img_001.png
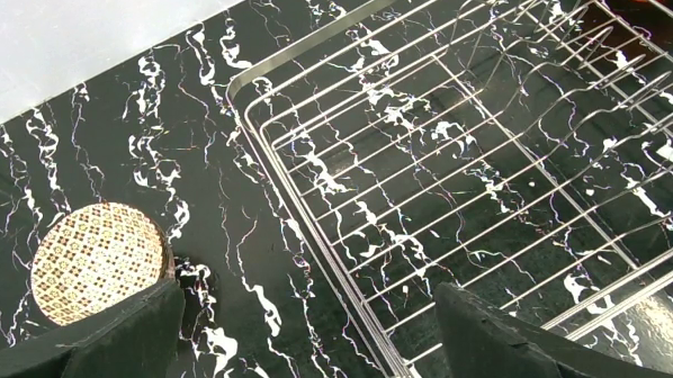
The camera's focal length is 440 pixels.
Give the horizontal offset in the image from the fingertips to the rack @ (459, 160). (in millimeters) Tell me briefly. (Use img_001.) Close to 143 mm right.
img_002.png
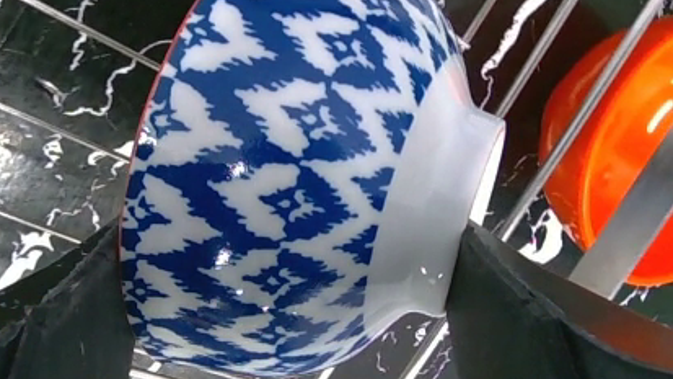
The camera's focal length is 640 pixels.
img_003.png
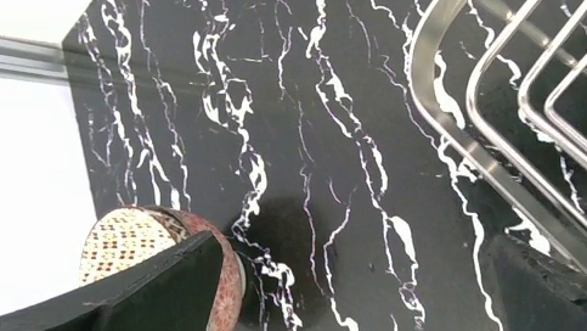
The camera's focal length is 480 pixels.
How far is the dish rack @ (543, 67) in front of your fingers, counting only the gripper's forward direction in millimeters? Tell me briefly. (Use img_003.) Something like 103 mm.
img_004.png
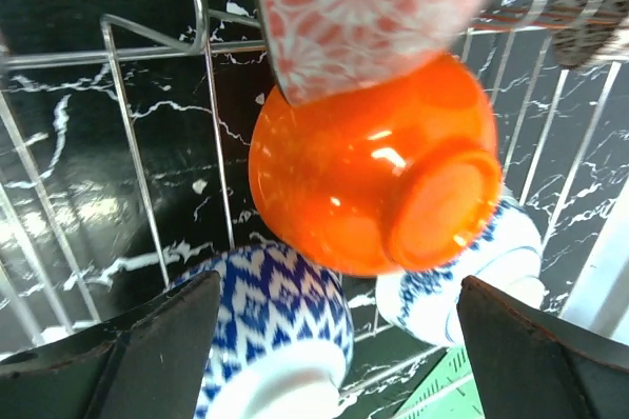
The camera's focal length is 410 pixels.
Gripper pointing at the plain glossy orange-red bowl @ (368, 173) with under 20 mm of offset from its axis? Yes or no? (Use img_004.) no
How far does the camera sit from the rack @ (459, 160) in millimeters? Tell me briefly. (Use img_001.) About 429 mm from the camera.
